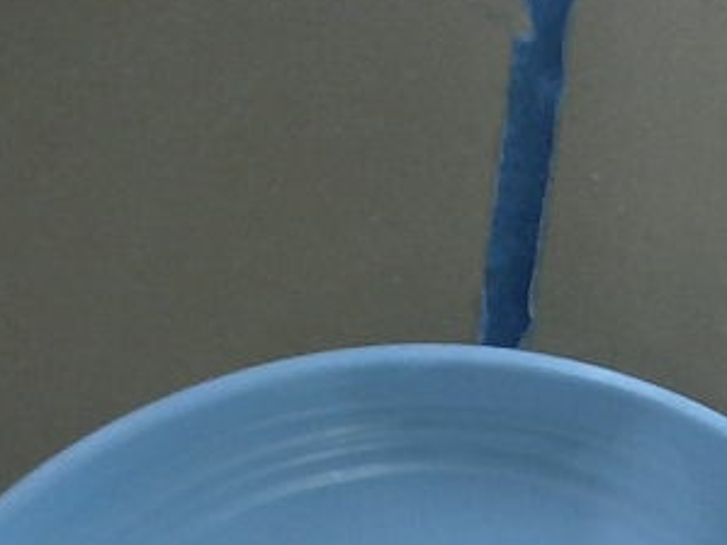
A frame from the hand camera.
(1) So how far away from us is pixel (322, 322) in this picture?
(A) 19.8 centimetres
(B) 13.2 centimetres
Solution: (A) 19.8 centimetres
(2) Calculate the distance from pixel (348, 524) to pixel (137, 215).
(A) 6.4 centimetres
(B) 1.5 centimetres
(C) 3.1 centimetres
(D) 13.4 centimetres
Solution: (A) 6.4 centimetres
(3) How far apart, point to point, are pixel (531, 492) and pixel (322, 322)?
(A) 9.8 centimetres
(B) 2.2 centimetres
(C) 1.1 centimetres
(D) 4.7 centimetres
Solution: (D) 4.7 centimetres
